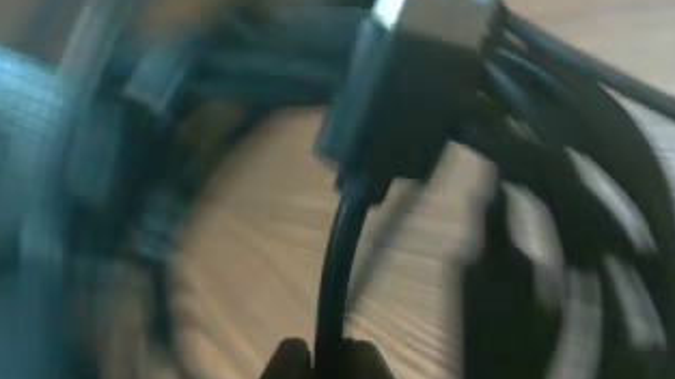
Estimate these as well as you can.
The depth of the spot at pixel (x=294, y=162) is 0.55 m.
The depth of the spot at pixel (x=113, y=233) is 0.08 m.
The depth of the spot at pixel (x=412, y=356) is 0.35 m.
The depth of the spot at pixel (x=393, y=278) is 0.39 m.
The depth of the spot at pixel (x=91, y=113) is 0.08 m.
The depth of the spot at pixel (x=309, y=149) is 0.54 m.
